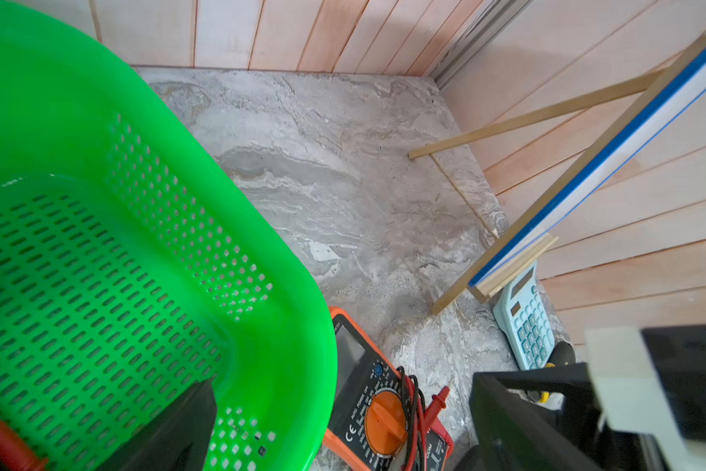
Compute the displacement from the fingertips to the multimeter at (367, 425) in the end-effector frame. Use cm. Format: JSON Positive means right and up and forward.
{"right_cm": 1.9, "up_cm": -13.0, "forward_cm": 6.4}
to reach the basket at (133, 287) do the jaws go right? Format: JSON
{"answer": false}
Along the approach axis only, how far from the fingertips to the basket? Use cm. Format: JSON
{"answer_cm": 9.4}
